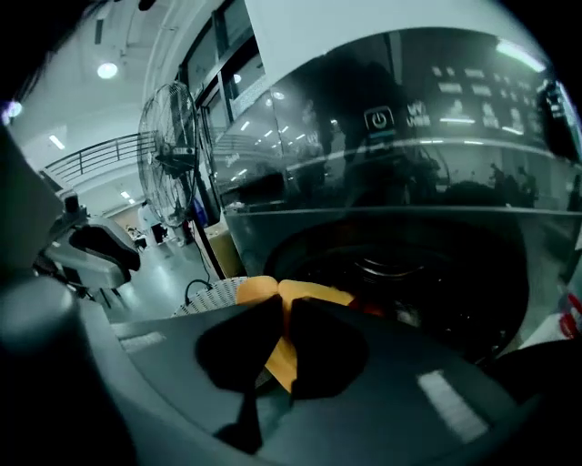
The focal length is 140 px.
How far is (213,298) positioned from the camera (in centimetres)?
54.7

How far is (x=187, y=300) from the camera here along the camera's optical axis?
46.5cm

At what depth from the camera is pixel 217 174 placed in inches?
9.17

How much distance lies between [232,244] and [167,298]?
99.8 cm

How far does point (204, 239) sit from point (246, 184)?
0.734m

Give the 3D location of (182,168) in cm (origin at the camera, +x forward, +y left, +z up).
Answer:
(59.7, 57.5, 33.0)

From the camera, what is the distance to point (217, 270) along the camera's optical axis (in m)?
0.832

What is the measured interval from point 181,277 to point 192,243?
1.334 meters

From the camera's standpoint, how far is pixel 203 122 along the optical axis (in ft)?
5.684

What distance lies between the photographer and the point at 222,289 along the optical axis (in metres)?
0.573

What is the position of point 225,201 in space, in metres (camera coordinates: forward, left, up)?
(0.246, 0.120, 0.054)

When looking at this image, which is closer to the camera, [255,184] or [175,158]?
[255,184]

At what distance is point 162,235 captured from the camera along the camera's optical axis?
355.0 cm

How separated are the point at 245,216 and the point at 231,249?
0.990 metres

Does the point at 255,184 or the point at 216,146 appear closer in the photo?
the point at 255,184

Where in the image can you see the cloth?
(314,294)

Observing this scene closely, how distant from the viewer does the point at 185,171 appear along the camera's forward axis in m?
0.618

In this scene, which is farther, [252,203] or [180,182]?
[180,182]
